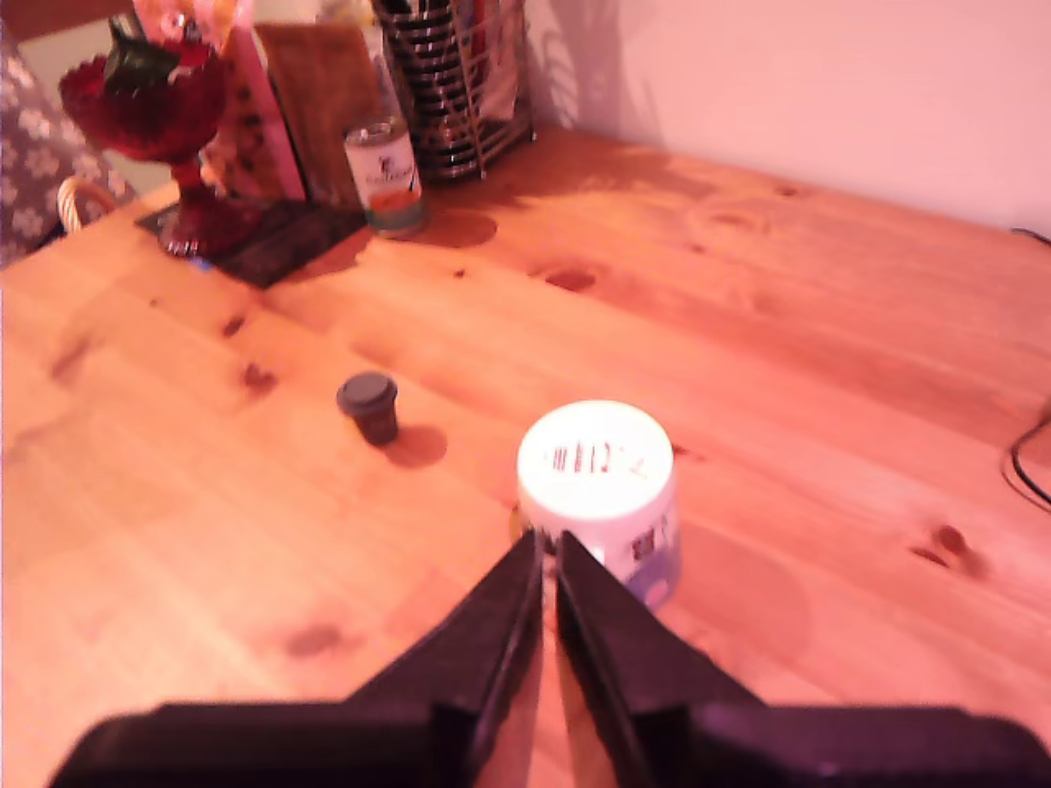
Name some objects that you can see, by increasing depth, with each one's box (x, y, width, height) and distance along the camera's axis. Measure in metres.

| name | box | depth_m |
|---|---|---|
| white jar | [517, 401, 165, 205] | 0.332 |
| small black cap | [337, 373, 60, 44] | 0.446 |
| red glass goblet | [59, 41, 202, 217] | 0.583 |
| small glass spice jar | [345, 117, 82, 121] | 0.596 |
| brown paper bag | [255, 23, 128, 187] | 0.618 |
| black wire basket | [373, 0, 162, 181] | 0.648 |

